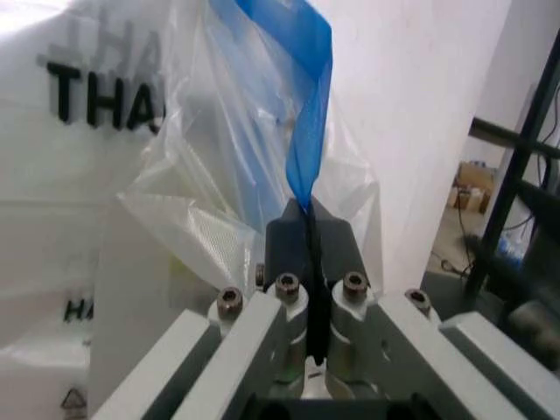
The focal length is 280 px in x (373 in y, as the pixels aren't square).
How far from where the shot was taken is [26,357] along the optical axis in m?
0.230

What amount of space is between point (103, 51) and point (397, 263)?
496 millimetres

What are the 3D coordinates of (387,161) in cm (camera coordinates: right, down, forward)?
(16.7, -5.7, 43.6)

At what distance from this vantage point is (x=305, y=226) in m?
0.119

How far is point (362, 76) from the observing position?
14.55 inches

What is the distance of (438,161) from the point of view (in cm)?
50.7

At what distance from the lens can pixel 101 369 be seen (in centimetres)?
24.1

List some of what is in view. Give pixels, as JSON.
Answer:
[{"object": "blue strip", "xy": [306, 131]}]

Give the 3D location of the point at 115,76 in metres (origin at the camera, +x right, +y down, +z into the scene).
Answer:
(-0.125, -0.077, 0.216)

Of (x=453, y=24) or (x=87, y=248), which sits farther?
(x=453, y=24)

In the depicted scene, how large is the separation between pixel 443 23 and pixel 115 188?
0.468m

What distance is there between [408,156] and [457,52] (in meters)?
0.148

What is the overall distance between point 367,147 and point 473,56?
0.839 ft

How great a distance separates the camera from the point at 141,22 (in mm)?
218

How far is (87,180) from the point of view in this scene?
224 mm

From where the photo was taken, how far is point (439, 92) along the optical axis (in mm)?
458

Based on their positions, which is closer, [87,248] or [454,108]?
[87,248]

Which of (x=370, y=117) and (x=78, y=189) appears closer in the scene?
(x=78, y=189)
